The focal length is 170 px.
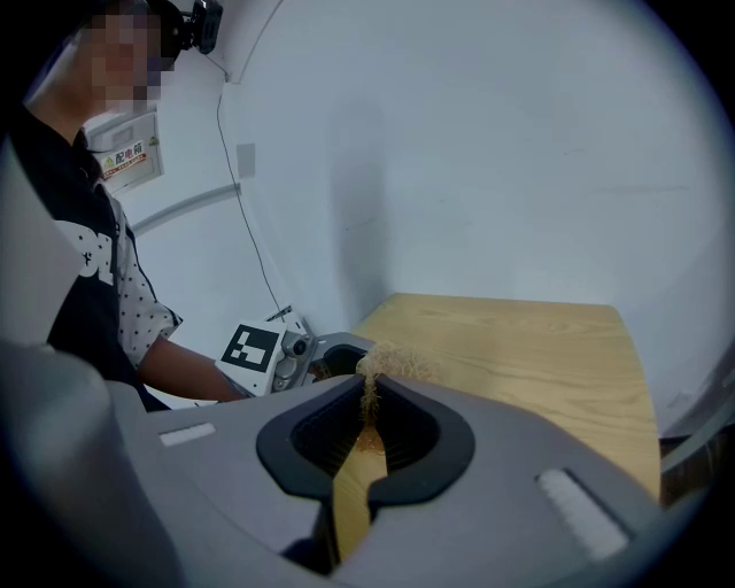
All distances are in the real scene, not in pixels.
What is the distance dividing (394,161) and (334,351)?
43.1 centimetres

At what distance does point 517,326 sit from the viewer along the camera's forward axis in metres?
0.280

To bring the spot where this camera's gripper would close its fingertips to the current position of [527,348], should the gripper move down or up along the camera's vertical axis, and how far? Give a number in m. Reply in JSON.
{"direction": "down", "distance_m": 0.051}

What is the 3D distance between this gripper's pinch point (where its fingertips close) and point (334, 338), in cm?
12.5

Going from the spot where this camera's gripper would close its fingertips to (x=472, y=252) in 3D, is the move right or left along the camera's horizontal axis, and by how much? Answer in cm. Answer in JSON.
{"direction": "right", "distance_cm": 24.4}

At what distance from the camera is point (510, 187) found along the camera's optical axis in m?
0.249

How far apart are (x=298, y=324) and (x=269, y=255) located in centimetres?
49.9

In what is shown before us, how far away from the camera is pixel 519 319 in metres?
0.290

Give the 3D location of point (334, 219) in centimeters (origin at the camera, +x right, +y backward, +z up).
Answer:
(-12.6, -58.7, 24.6)

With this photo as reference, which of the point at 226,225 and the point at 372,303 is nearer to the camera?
the point at 372,303

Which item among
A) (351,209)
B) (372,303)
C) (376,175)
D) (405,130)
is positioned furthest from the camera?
(372,303)

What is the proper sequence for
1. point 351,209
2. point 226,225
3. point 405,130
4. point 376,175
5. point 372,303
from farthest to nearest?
point 226,225 > point 372,303 > point 351,209 > point 376,175 > point 405,130

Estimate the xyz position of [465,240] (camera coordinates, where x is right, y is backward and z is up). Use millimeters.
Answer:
(219, -361, 111)

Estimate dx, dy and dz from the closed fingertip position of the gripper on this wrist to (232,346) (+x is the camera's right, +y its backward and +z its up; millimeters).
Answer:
(-142, -48, -9)

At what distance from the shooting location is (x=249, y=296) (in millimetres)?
964

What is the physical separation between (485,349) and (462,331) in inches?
2.60

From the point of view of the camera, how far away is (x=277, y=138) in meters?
0.548

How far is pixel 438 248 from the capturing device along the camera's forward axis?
0.415 metres

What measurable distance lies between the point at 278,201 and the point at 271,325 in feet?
2.702

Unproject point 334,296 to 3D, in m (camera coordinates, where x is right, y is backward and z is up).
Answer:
(-0.170, -0.825, -0.038)

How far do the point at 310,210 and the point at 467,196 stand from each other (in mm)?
568

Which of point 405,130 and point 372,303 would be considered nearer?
point 405,130

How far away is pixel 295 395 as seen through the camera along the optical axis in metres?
0.074

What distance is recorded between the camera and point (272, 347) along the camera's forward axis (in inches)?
6.74

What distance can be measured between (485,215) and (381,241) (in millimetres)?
288

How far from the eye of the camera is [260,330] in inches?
7.09
